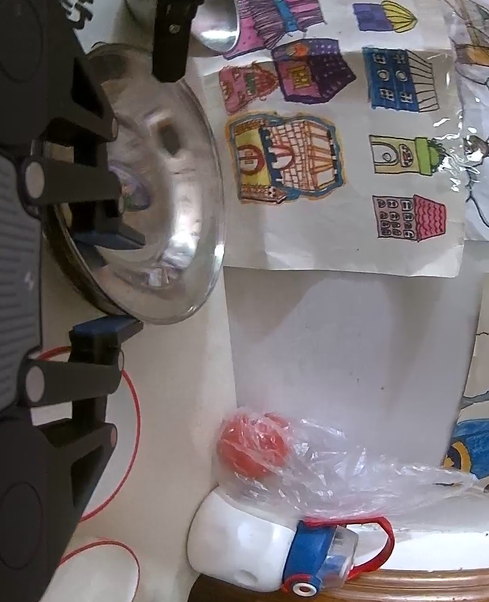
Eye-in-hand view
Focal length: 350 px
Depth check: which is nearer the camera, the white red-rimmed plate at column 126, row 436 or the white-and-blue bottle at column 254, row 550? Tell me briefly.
The white red-rimmed plate is in front.
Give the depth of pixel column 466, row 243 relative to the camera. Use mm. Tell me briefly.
Its depth is about 243 mm.
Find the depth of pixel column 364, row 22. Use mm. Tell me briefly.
211 mm, roughly.
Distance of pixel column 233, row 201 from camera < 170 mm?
No.
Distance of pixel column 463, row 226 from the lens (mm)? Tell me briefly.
That's 239 mm.
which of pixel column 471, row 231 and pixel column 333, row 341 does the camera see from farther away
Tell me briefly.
I think pixel column 333, row 341.
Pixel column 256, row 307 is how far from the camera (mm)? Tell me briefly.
Around 337 mm.
